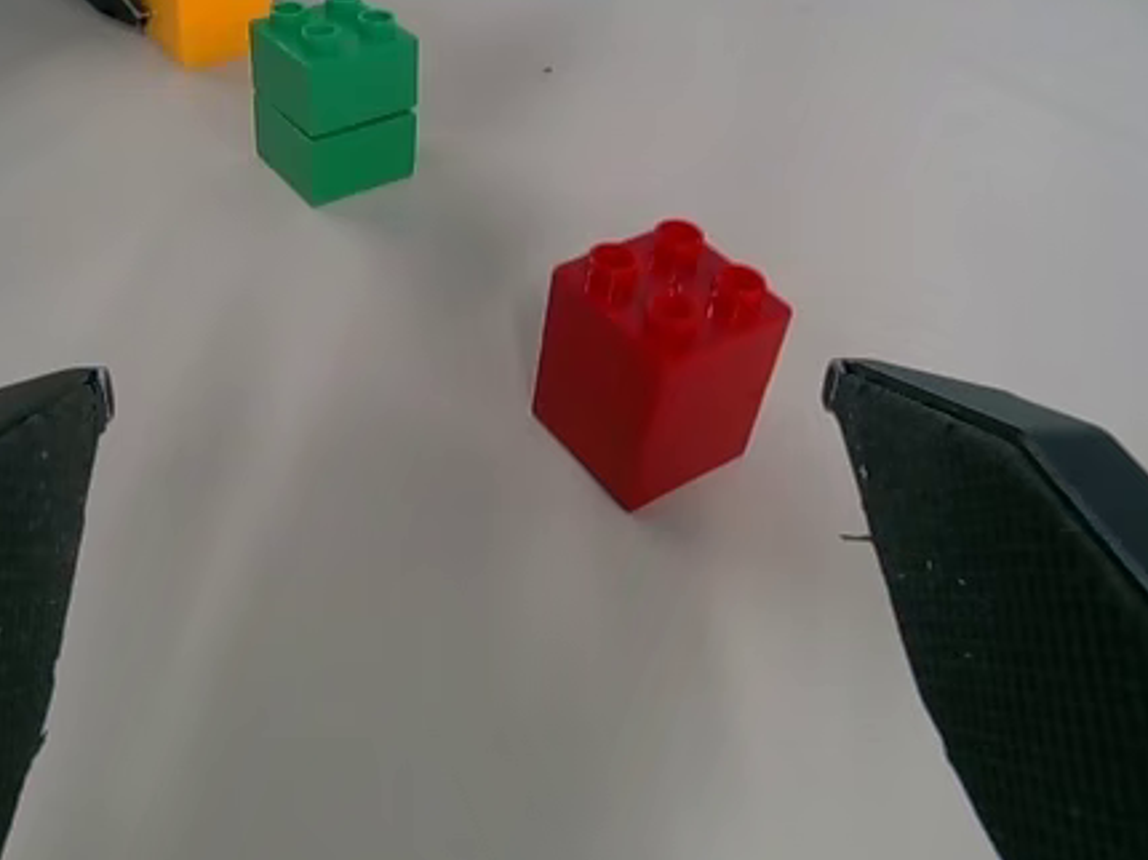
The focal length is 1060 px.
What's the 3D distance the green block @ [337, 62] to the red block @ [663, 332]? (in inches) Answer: 4
